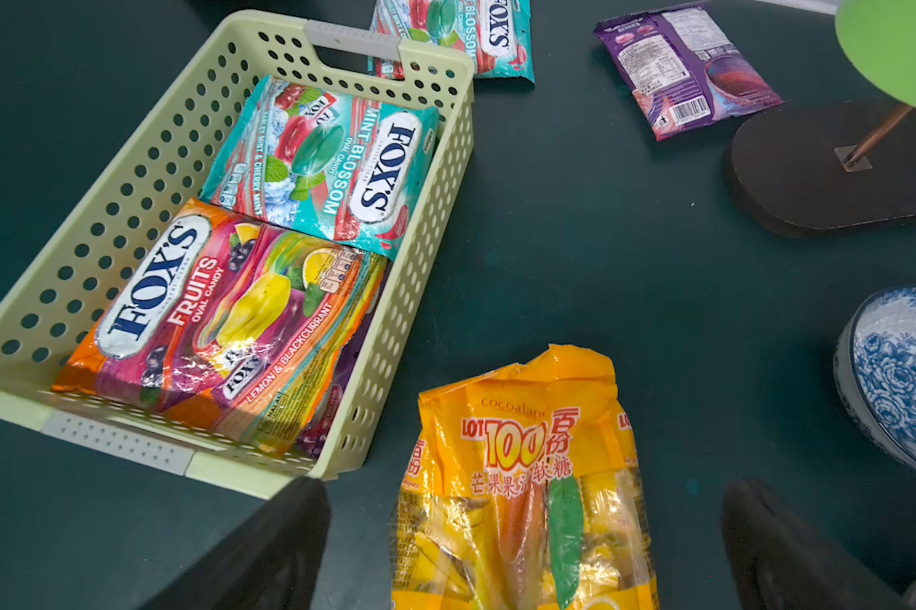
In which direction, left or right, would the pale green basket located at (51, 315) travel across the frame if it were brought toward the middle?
right
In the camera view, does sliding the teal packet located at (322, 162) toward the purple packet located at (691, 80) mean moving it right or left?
right
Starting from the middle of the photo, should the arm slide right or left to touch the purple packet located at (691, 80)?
right
